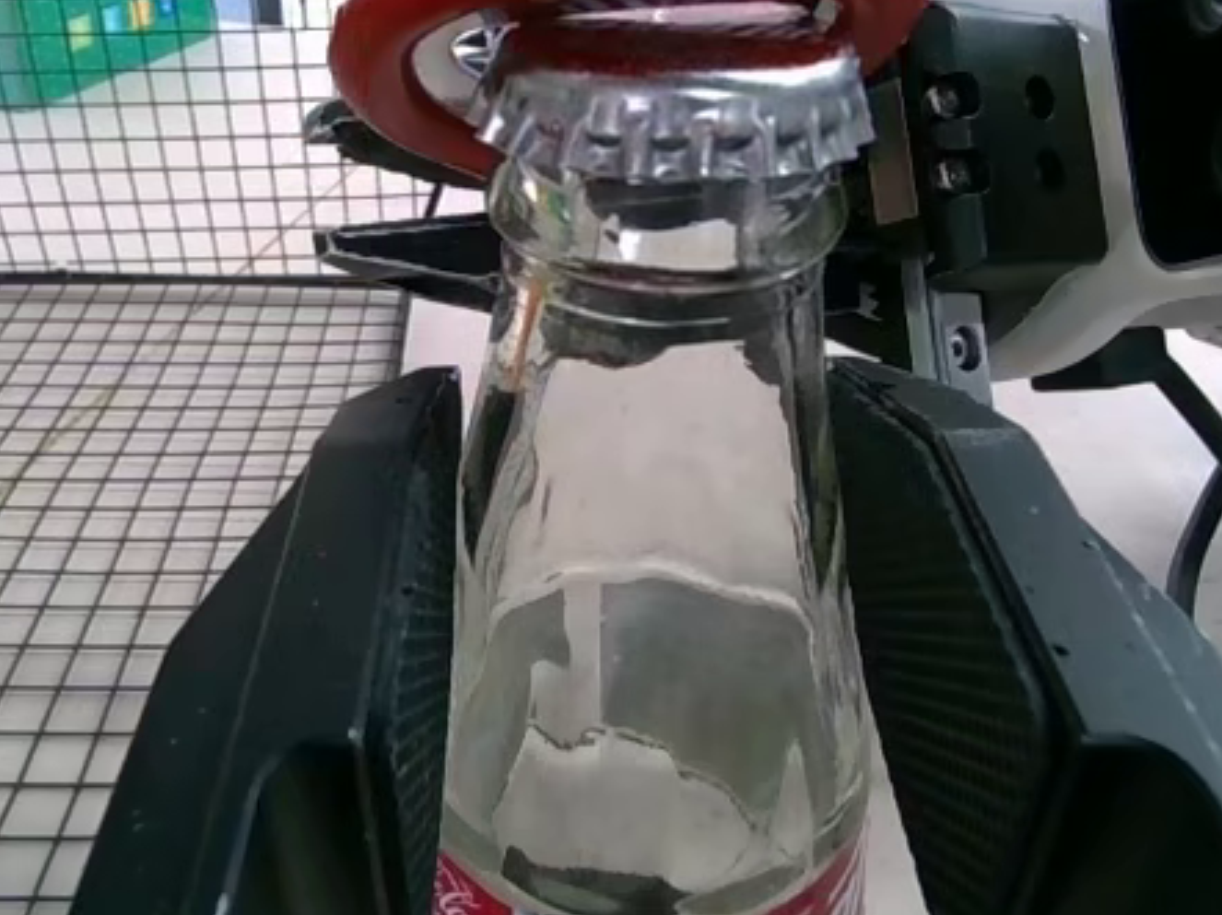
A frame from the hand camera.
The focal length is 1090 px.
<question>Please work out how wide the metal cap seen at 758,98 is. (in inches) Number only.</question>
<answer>0.4</answer>
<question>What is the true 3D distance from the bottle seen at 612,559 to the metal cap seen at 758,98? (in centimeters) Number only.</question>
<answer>4.1</answer>
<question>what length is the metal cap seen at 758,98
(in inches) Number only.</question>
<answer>1.2</answer>
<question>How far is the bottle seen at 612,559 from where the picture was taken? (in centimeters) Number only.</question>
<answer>9.3</answer>
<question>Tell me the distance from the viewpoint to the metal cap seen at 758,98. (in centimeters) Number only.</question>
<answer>7.8</answer>
